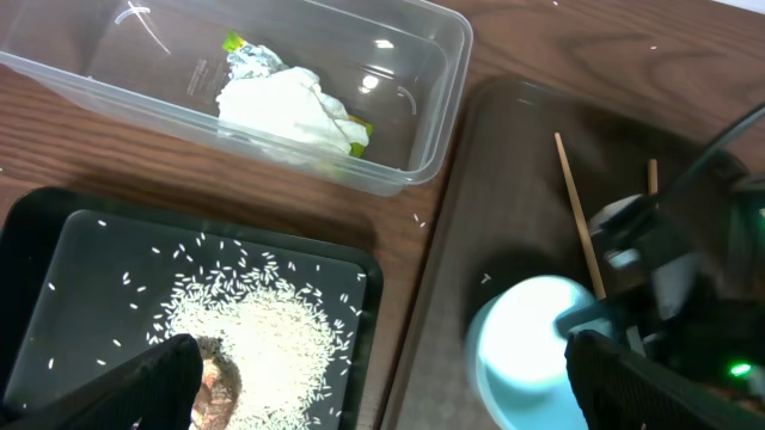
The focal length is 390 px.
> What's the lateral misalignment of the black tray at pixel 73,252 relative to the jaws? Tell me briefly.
Maybe 250 millimetres left.
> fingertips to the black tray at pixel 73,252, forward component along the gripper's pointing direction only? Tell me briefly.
192 millimetres ahead.
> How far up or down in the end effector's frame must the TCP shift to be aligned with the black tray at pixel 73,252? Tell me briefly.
Move the gripper 90 millimetres down.
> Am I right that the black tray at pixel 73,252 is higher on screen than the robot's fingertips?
Yes.
